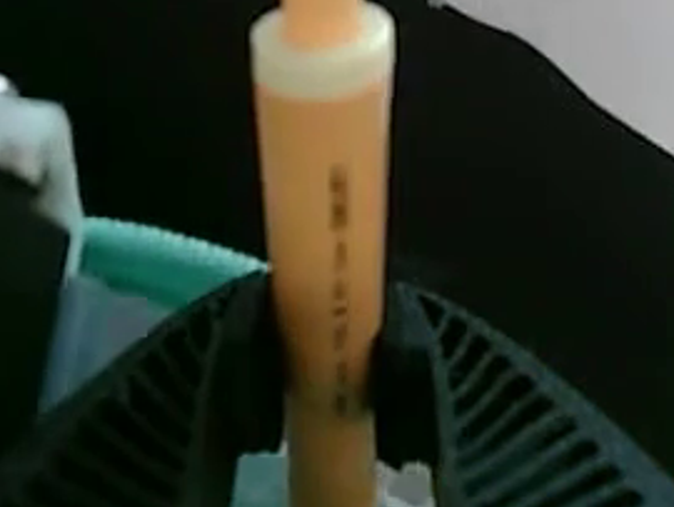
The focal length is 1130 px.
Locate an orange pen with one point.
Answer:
[323,138]

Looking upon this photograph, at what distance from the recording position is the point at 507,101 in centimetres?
45.0

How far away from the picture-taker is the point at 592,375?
0.403 metres

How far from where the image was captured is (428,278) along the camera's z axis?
0.418 m

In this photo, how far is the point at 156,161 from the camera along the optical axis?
0.425 m

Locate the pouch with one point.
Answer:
(161, 263)
